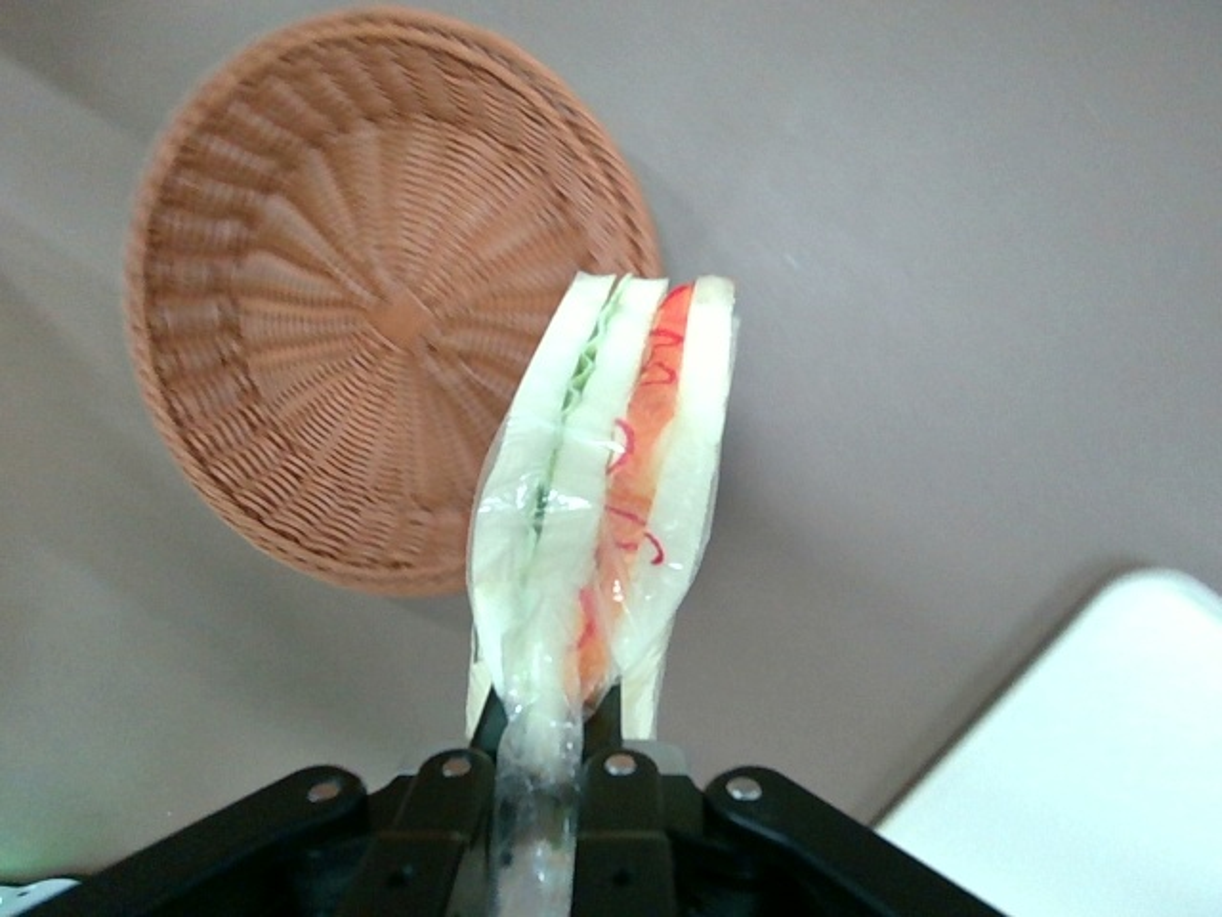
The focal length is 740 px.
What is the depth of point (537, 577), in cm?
14.9
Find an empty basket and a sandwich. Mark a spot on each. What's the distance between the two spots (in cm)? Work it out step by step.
Empty basket: at (361, 304), depth ≈ 42.3 cm
Sandwich: at (606, 503), depth ≈ 16.0 cm
Gap across the image ≈ 17.6 cm
Depth gap = 42.3 - 16.0 = 26.3 cm
Distance = √(gap across the image² + depth gap²) = √(17.6² + 26.3²) = 31.6 cm
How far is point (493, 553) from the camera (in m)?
0.15
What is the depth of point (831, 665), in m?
0.43
